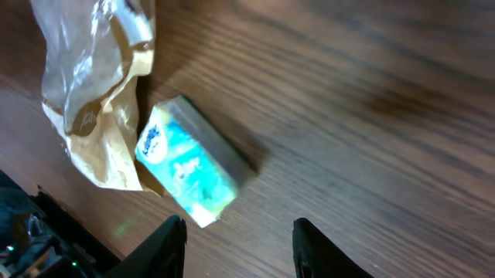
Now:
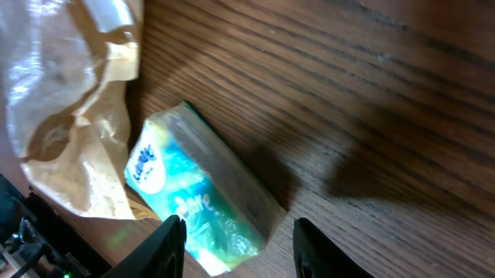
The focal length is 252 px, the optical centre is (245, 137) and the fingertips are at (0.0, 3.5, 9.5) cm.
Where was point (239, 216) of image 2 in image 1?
[221, 170]
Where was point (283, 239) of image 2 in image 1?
[254, 197]
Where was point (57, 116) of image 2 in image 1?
[91, 104]
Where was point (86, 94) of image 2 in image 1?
[113, 87]
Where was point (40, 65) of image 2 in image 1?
[91, 65]
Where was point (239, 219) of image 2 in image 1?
[220, 173]
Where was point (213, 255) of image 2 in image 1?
[202, 207]
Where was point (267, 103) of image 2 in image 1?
[239, 93]
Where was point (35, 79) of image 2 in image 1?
[87, 75]
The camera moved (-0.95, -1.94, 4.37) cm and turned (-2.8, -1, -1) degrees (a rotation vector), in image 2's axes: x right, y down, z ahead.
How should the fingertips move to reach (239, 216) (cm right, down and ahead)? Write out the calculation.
Same point in image 1: (221, 170)
Lens distortion: small
Corrected for the turn = (221, 170) rotated by (2.8, 1, 1) degrees = (225, 157)
Disparity in y = 157 - 216 = -59 px
Pixels from centre = 157 - 137 = 20 px
Depth = (focal length · move down - pixels from centre · move ahead) / disparity = (252 · (-1.94) - 20 · 4.37) / (-59) = (-488.88 - 87.4) / (-59) = -576.28 / (-59) = 9.8 cm
Right of the camera = (x - centre x) · depth / focal length = (239 - 245) · 9.8 / 252 = -0.2 cm
Down from the camera = (y - centre y) · depth / focal length = (216 - 137) · 9.8 / 252 = 3.1 cm
Offset = (right, down, depth) - fingertips = (-0.2, 3.1, 9.8) - (0.0, 3.5, 9.5) = (-0.2, -0.4, 0.3) cm
Between the fingers? yes
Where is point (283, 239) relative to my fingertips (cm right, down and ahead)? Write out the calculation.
Same point in image 1: (254, 197)
Lens distortion: small
Corrected for the turn = (254, 197) rotated by (2.8, 1, 1) degrees = (257, 184)
Disparity in y = 184 - 239 = -55 px
Pixels from centre = 184 - 137 = 47 px
Depth = (focal length · move down - pixels from centre · move ahead) / disparity = (252 · (-1.94) - 47 · 4.37) / (-55) = (-488.88 - 205.39) / (-55) = -694.27 / (-55) = 12.6 cm
Right of the camera = (x - centre x) · depth / focal length = (283 - 245) · 12.6 / 252 = 1.9 cm
Down from the camera = (y - centre y) · depth / focal length = (239 - 137) · 12.6 / 252 = 5.1 cm
Offset = (right, down, depth) - fingertips = (1.9, 5.1, 12.6) - (0.0, 3.5, 9.5) = (1.9, 1.6, 3.1) cm
Between the fingers? no
